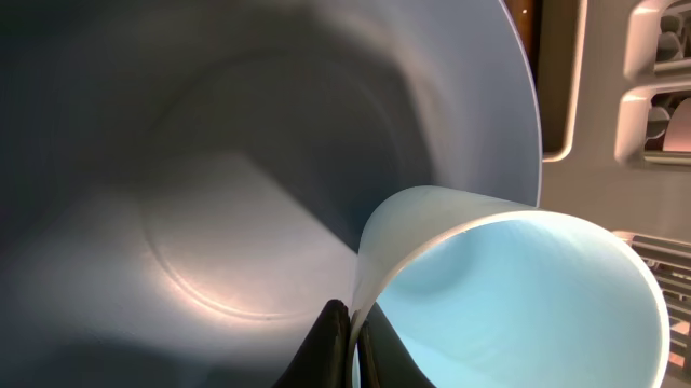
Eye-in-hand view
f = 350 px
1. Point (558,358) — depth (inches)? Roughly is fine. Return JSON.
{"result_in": 4}
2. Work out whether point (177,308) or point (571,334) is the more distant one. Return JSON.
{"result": "point (177,308)"}
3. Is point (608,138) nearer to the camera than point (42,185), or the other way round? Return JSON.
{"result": "point (42,185)"}
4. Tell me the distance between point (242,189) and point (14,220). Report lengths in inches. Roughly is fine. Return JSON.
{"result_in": 3}
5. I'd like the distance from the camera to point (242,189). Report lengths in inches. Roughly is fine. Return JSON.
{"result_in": 6}
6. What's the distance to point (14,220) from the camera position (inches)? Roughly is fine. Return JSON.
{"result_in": 4}
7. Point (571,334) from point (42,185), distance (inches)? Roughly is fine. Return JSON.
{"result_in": 7}
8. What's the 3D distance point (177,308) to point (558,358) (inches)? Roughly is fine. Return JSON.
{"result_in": 5}
